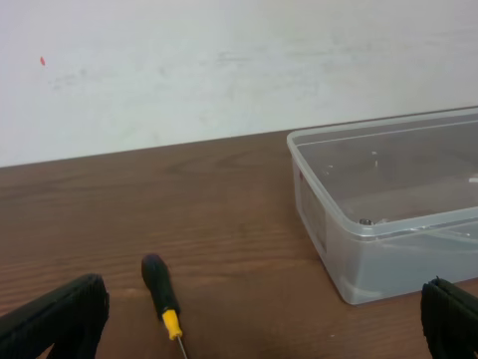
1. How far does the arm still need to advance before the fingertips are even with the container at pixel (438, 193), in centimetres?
The container at pixel (438, 193): 30.0 centimetres.
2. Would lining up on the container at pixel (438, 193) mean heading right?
Yes.
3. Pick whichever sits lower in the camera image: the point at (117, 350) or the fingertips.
In the camera image, the point at (117, 350) appears lower than the fingertips.
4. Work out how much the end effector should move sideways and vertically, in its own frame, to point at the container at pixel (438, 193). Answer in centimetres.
Move the gripper 22.7 centimetres to the right and 12.9 centimetres down.
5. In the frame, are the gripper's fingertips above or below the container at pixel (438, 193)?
The gripper's fingertips appear below the container at pixel (438, 193) in the frame.
